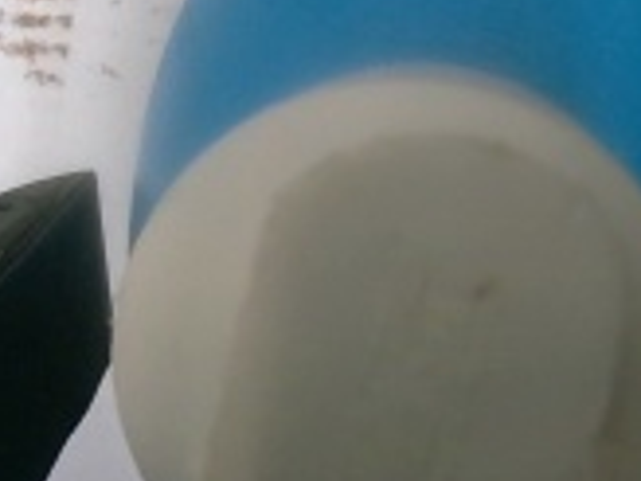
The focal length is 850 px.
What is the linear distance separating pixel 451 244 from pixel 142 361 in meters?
0.023

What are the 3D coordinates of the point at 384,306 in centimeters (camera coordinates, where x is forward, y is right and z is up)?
(5.4, 0.4, -0.4)

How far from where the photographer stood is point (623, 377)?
0.055 m

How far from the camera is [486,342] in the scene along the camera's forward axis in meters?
0.054

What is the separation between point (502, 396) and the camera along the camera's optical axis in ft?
0.180

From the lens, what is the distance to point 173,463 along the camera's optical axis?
6.1 cm

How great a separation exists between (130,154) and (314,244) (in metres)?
0.302

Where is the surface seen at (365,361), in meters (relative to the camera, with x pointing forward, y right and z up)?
(0.055, 0.003, -0.008)

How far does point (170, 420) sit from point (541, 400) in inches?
0.98

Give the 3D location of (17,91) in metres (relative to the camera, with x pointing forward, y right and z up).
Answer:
(0.342, -0.120, 0.060)

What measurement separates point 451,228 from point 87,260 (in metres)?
0.069

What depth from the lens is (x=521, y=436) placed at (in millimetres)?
56

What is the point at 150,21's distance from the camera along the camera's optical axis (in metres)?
0.329

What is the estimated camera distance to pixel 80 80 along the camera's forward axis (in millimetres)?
338

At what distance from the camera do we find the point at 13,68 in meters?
0.340

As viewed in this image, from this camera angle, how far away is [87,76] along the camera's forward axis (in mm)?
337

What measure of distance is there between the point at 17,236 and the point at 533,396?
0.064 m
